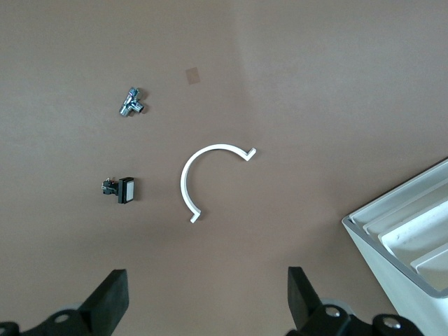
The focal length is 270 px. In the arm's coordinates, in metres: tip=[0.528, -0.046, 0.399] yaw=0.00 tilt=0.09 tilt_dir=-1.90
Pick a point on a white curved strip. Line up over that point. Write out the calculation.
White curved strip: pixel (185, 178)
Spot straight below the gripper: (227, 167)
Error right in the image ≈ -0.086 m
Error up in the image ≈ -0.019 m
Image right, in the arm's axes = (cos(yaw), sin(yaw)) = (cos(0.00), sin(0.00)) = (1.000, 0.000)
Image up, in the arm's axes = (-sin(yaw), cos(yaw)) = (0.000, 1.000)
Move = error right * image right + error up * image up = -0.086 * (1.000, 0.000) + (-0.019) * (0.000, 1.000) = (-0.086, -0.019) m
New position = tip + move = (0.528, -0.046) + (-0.086, -0.019) = (0.442, -0.065) m
Length of the move = sqrt((-0.086)^2 + (-0.019)^2) = 0.088 m
Already lined up (within 0.02 m)? 0.088 >= 0.02, so no
